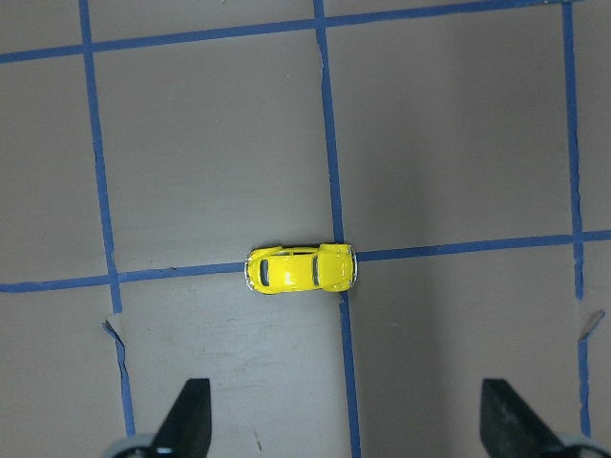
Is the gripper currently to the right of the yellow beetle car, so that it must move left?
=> Yes
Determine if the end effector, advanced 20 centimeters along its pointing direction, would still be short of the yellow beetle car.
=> Yes
